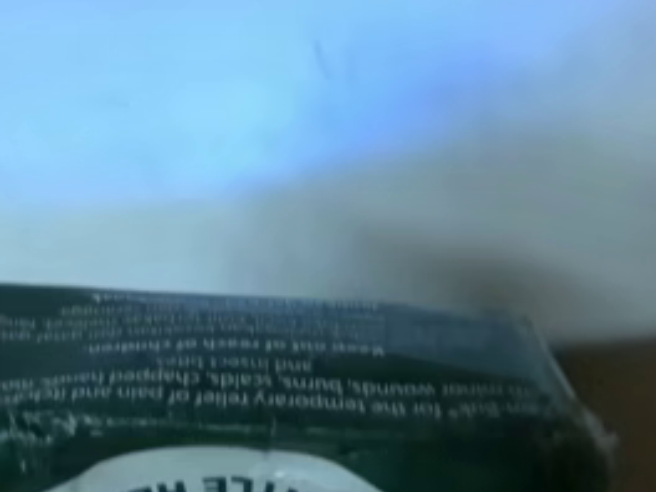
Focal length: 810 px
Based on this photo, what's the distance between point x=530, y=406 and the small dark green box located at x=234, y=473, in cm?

~2.6 centimeters

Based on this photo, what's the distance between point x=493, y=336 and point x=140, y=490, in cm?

~3.9 centimeters

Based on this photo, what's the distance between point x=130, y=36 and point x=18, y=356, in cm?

~17.6 centimeters

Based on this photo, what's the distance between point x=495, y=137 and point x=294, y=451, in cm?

~20.8 centimeters

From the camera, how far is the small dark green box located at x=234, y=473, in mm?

~65 millimeters

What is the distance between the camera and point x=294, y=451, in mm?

~66 millimeters

